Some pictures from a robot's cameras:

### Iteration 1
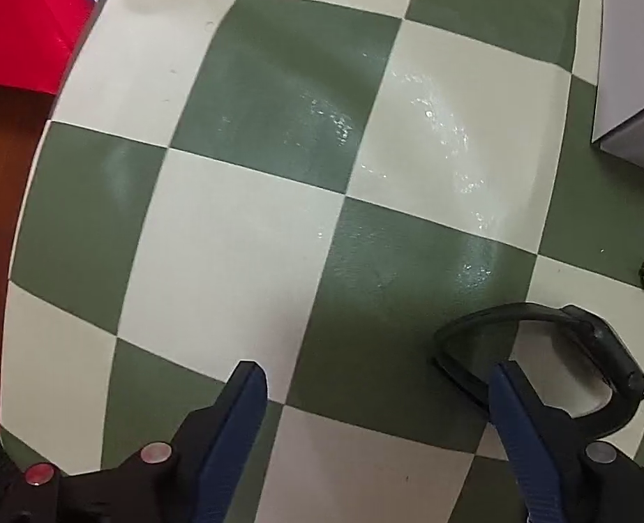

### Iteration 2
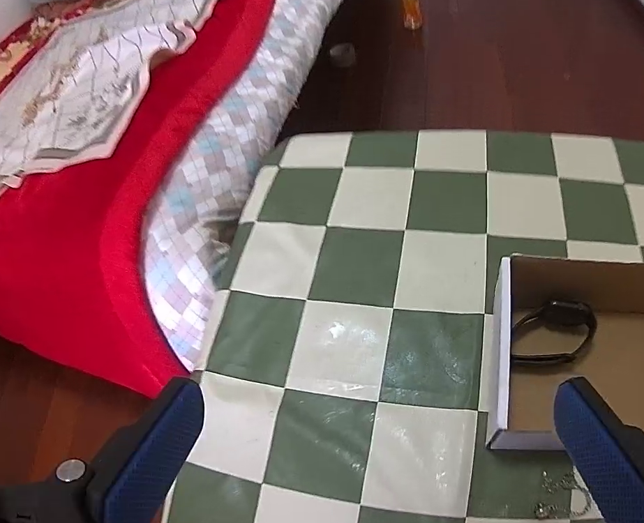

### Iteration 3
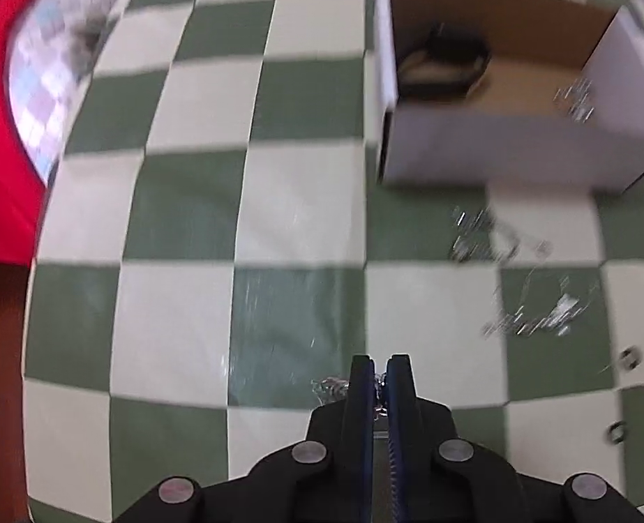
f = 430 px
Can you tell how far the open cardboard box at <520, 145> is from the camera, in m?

0.215 metres

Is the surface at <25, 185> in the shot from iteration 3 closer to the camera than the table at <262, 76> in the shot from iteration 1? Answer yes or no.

no

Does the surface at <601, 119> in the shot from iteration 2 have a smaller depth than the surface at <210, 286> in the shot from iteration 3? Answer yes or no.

no

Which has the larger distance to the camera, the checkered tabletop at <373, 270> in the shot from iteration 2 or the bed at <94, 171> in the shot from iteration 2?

the bed

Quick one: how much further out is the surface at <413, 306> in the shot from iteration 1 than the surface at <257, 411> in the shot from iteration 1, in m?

0.047 metres

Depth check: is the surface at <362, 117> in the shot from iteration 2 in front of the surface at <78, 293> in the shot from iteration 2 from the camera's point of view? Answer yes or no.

no

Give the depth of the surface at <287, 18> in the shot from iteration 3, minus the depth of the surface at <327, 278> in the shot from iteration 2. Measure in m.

-0.074 metres

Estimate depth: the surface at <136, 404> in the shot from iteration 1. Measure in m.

0.163 metres

